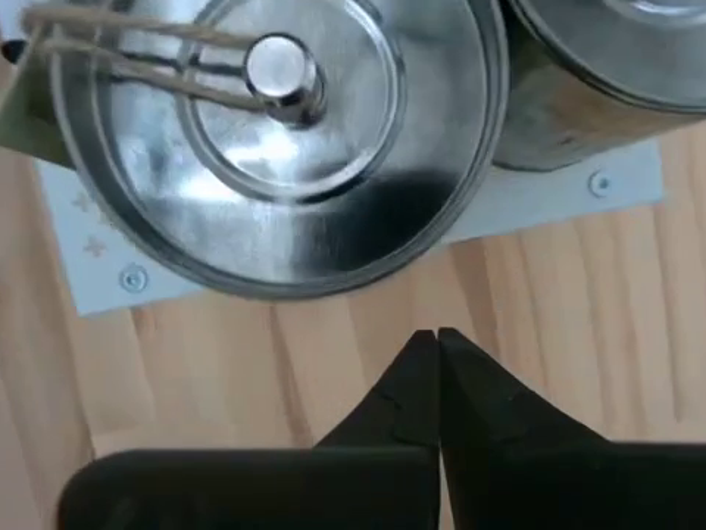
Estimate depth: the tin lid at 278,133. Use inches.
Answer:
3.4 in
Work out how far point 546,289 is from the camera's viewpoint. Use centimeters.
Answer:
30.9 cm
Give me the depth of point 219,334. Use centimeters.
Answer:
32.1 cm
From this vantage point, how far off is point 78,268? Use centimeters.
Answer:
17.8 cm
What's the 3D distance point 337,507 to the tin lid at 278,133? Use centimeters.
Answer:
6.7 cm
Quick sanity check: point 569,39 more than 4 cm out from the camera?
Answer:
yes
